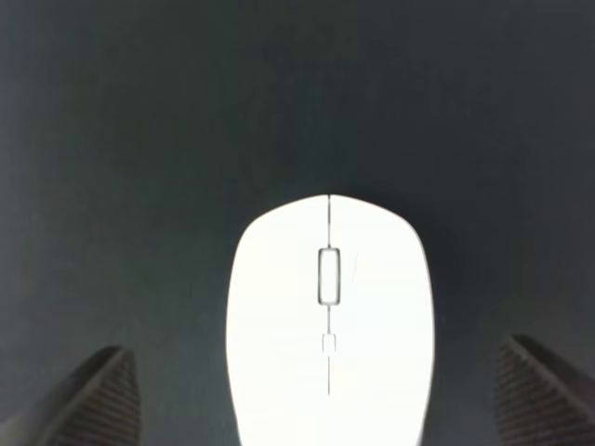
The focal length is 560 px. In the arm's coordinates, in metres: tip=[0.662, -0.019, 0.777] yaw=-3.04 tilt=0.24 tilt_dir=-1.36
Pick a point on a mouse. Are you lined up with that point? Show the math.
Mouse: pixel (330, 317)
Spot straight below the gripper: (315, 316)
Error right in the picture ≈ 0.004 m
Error up in the picture ≈ 0.000 m
Picture right, in the arm's axes = (cos(yaw), sin(yaw)) = (cos(-3.04), sin(-3.04)) = (-0.995, -0.101)
Picture up, in the arm's axes = (-sin(yaw), cos(yaw)) = (0.101, -0.995)
Move = error right × picture right + error up × picture up = 0.004 × (-0.995, -0.101) + 0.000 × (0.101, -0.995) = (-0.004, 0.000) m
New position = tip + move = (0.662, -0.019) + (-0.004, 0.000) = (0.658, -0.019) m
Distance to move = √((-0.004)² + 0.000²) = 0.004 m
Lined up (within 0.02 m)? 0.004 < 0.02, so yes
